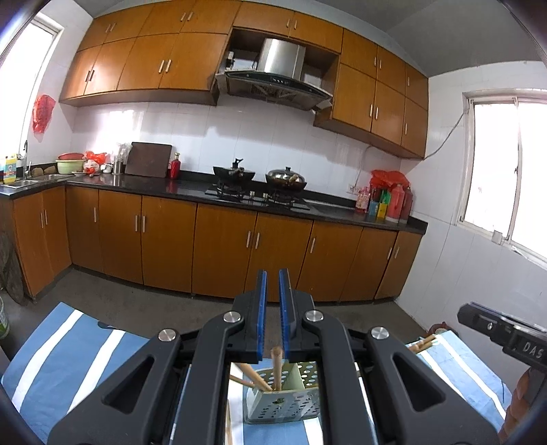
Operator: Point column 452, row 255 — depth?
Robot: About 1.27 m.
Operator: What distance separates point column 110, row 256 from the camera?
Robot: About 1.21 m.
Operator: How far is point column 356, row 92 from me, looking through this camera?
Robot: About 1.40 m.
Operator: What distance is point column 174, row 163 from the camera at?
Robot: About 1.59 m.
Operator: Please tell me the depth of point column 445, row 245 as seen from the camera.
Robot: About 1.37 m.
